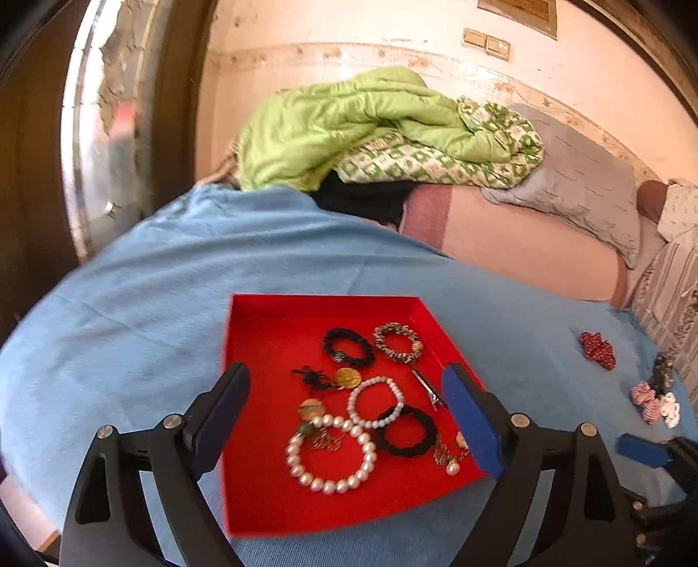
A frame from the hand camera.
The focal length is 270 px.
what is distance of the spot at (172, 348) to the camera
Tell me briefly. The distance from the camera to the spot at (172, 348) is 23.2 centimeters.
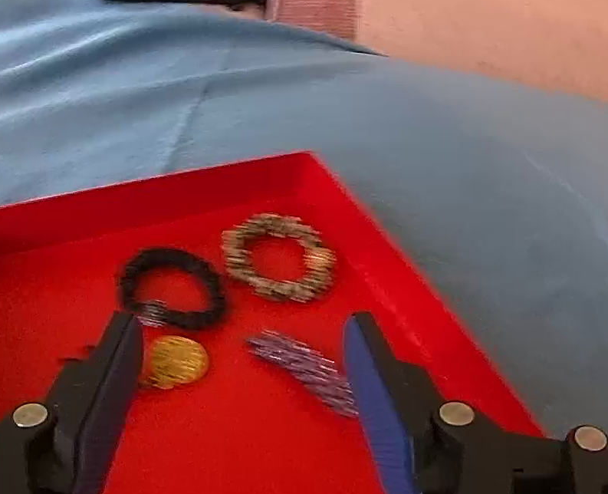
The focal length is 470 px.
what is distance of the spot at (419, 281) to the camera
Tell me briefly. The distance from the camera to the spot at (419, 281) is 23.1 centimeters.
